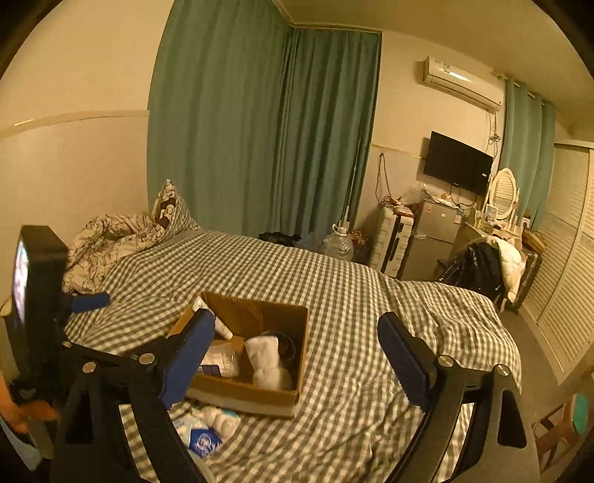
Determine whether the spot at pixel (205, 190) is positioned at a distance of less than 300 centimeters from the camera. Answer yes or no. yes
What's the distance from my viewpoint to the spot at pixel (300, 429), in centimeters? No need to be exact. 29 centimeters
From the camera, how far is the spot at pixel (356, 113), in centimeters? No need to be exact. 192 centimeters
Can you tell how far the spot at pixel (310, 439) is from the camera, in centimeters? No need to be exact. 27 centimeters
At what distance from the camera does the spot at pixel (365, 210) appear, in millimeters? 2231 millimeters
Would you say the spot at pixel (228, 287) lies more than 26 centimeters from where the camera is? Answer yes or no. yes
